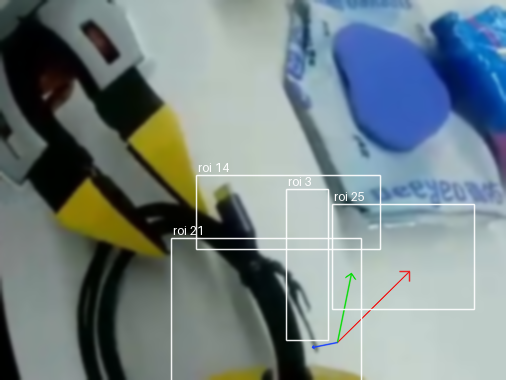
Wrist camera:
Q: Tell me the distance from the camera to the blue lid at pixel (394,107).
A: Around 16.1 centimeters.
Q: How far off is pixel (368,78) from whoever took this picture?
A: Looks like 17.0 centimeters.
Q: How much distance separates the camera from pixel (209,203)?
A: Roughly 16.1 centimeters from the viewpoint.
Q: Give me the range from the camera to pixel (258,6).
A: 22.8 centimeters from the camera.
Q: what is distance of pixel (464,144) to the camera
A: The camera is 14.8 centimeters from pixel (464,144).
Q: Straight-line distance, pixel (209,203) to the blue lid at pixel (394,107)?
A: They're about 12.3 centimeters apart.
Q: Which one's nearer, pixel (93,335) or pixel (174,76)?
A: Pixel (93,335).
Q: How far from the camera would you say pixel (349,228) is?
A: Close to 14.9 centimeters.
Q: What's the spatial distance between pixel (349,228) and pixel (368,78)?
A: Somewhere around 9.8 centimeters.
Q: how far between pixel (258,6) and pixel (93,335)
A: It's about 27.6 centimeters.
